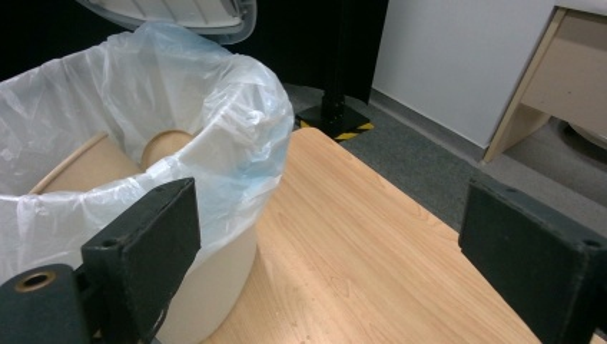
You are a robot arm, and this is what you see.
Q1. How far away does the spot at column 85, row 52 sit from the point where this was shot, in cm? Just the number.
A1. 29.3

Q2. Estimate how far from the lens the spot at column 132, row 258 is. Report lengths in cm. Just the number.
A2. 6.2

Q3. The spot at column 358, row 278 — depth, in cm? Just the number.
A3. 38.3

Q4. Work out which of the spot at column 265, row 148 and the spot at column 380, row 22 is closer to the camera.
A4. spot at column 265, row 148

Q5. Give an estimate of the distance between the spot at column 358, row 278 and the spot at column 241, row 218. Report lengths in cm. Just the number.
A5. 21.6

